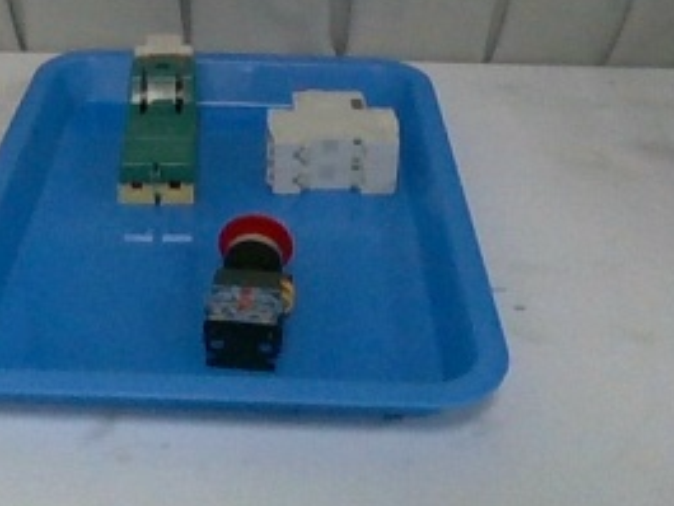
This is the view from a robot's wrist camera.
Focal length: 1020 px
<question>Can you tell if the button at pixel x=250, y=288 is more than 30 inches away from the camera?</question>
<answer>no</answer>
<question>What's the camera depth reading for pixel x=588, y=240 in inches? A rough figure will do.</question>
<answer>23</answer>
<question>In this picture, how far from the camera is pixel x=130, y=489 in inches? A rough figure will do.</question>
<answer>17</answer>
<question>Can you tell how far pixel x=6, y=57 is from the camera in inches? A rough figure will do.</question>
<answer>29</answer>
